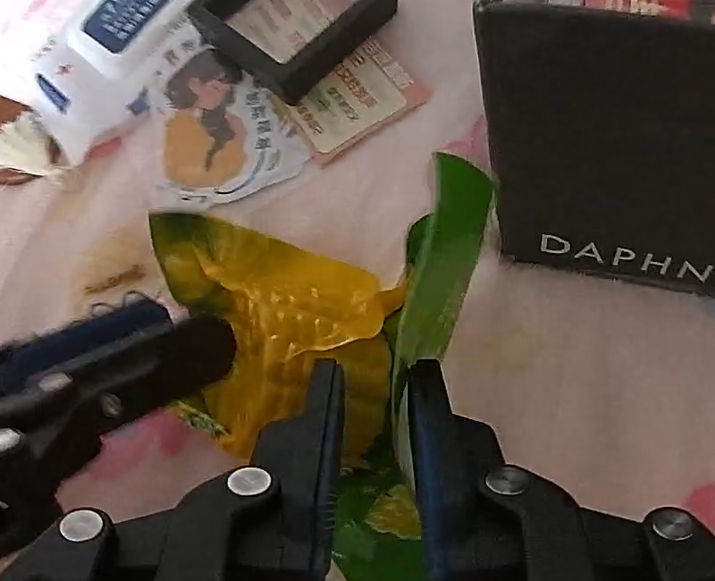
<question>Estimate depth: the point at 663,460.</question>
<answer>14.3 cm.</answer>
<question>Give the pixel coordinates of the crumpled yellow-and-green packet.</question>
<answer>307,327</answer>
